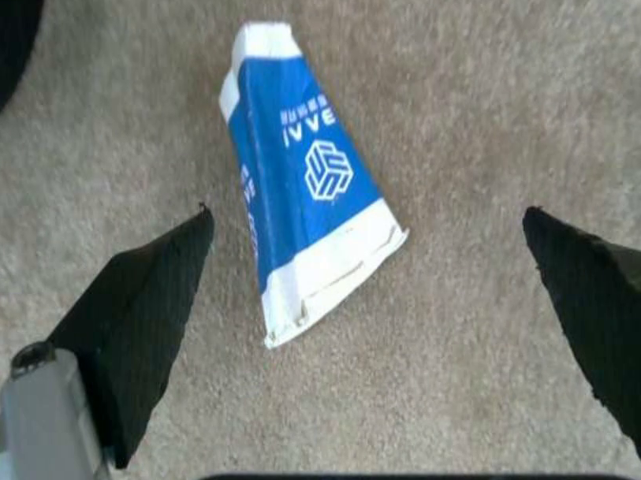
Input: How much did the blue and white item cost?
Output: Can't tell from the photo
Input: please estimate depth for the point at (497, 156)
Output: 9 inches
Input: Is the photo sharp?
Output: No, the image is somewhat soft and slightly blurry.
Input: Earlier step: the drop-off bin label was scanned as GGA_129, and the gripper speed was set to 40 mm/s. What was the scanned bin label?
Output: GGA_129
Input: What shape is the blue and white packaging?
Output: A tapered wedge, wider at one end
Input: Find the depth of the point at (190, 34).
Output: 10 inches
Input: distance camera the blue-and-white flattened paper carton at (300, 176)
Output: 8 inches
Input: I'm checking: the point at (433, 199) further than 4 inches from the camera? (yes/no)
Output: Yes
